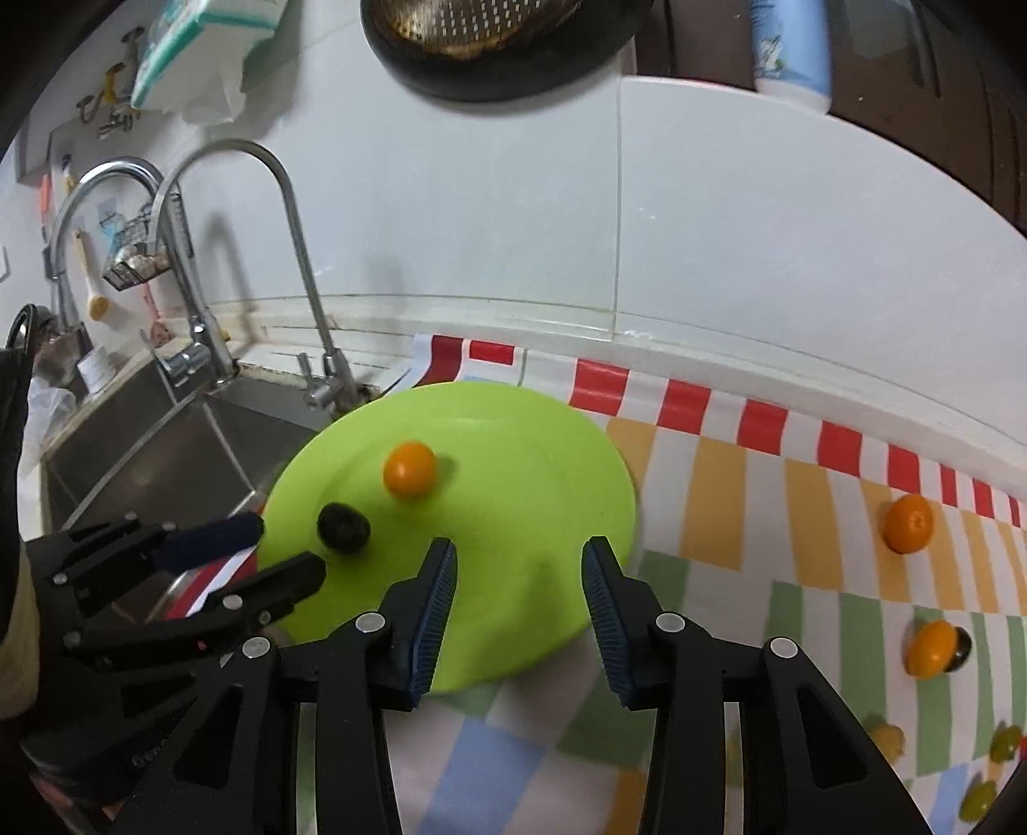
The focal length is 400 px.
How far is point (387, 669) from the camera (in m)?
0.067
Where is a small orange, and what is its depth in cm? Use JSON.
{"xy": [408, 474], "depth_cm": 22.0}
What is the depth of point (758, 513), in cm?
21.1
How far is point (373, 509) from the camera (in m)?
0.227
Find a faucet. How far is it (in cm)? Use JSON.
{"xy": [337, 392], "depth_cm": 31.9}
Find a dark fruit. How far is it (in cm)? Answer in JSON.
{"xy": [344, 528], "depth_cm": 19.2}
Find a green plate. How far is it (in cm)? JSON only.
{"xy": [533, 480], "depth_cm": 23.7}
